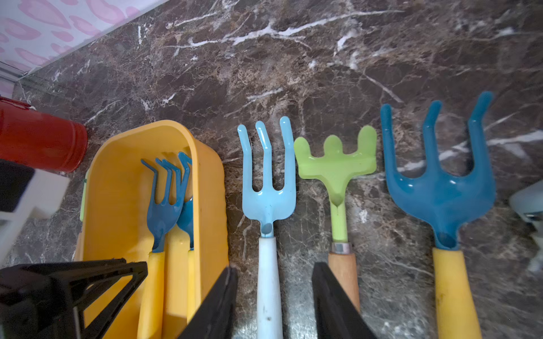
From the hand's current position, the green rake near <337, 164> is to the right.
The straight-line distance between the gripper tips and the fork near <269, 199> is 11.1 centimeters.
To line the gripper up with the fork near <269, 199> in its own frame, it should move 0.1 centimeters left and 3.0 centimeters down.
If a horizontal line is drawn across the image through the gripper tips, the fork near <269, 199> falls above it.
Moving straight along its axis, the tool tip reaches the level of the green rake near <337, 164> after 10.6 centimeters.
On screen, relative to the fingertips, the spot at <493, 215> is higher.
